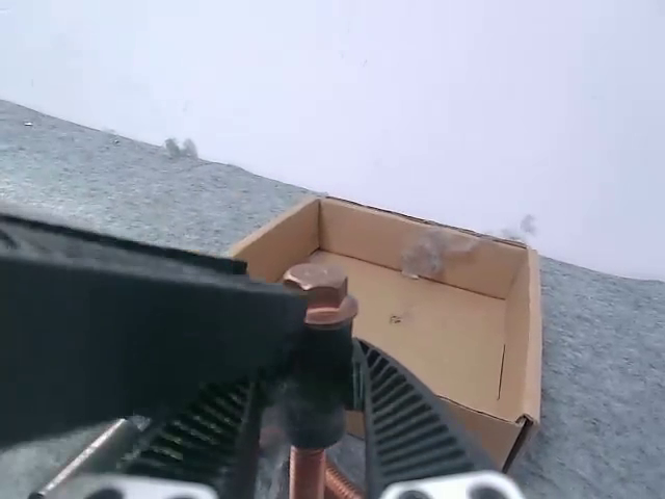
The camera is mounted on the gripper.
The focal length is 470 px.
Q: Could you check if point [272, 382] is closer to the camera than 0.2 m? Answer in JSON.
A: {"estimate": true}
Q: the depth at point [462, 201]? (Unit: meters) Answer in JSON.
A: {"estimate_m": 0.461}
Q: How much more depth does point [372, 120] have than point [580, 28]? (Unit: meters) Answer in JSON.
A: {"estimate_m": 0.094}
